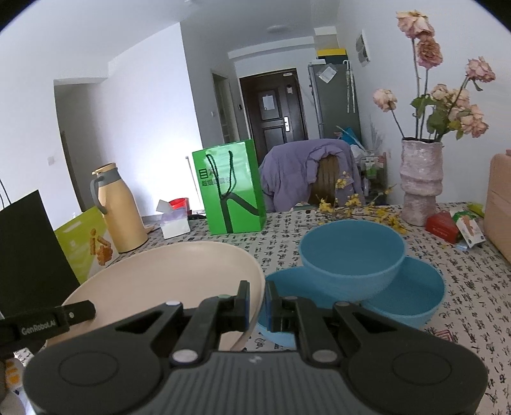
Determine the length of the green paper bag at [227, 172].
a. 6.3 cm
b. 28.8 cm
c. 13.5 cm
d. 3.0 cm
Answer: b. 28.8 cm
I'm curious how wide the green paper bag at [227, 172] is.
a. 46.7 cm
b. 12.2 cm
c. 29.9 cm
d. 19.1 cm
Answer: d. 19.1 cm
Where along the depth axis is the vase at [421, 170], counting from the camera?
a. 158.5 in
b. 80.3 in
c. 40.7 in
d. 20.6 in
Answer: d. 20.6 in
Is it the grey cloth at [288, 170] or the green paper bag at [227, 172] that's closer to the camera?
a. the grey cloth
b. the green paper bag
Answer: b. the green paper bag
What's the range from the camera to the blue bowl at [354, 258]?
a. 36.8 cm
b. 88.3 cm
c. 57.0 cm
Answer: a. 36.8 cm
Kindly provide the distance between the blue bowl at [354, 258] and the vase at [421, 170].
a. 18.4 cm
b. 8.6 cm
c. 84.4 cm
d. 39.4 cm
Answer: d. 39.4 cm
